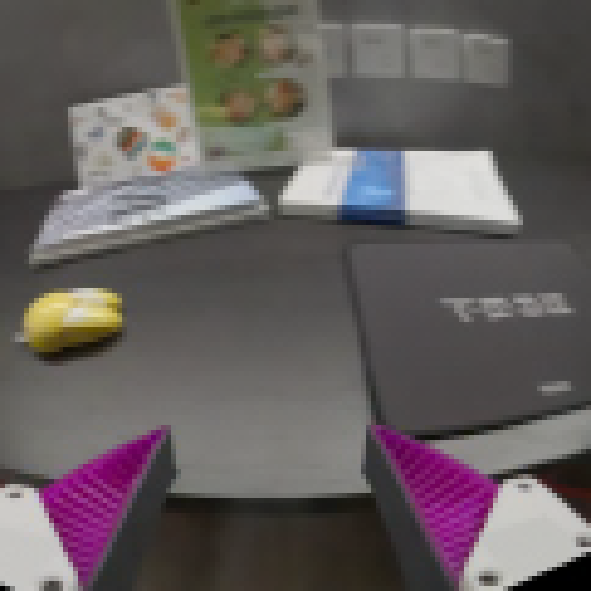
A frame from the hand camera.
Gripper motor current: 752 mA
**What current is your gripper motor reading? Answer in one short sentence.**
My gripper motor current reads 752 mA.

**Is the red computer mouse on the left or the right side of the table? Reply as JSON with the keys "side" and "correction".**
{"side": "left", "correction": "The mouse is yellow and white, not red."}

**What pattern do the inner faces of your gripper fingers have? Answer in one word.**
Ridged

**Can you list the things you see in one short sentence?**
I see a mouse, a mouse pad, some books or booklets, a white stack with a blue band, a green and white sign, a card with colourful pictures and wall switches.

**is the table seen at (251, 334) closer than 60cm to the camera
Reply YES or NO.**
YES

